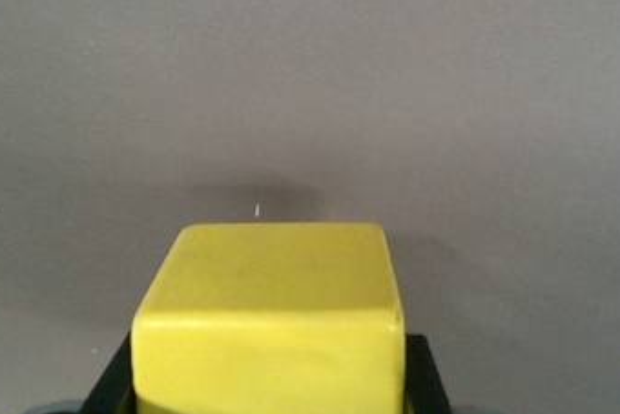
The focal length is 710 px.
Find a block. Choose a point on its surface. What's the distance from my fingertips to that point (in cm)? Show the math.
Where the fingertips would meet: at (282, 372), depth ≈ 16.4 cm
Block: at (270, 378), depth ≈ 12.6 cm
Forward = object depth − fingertip depth = 12.6 − 16.4 = -3.8 cm
Right of the fingertips ≈ 0.0 cm
Down from the fingertips ≈ -1.3 cm
Distance = √(forward² + right² + down²) = √((-3.8)² + 0.0² + (-1.3)²) = 4.0 cm
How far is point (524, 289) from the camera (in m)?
0.204
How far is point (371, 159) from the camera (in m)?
0.201
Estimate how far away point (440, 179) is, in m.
0.200
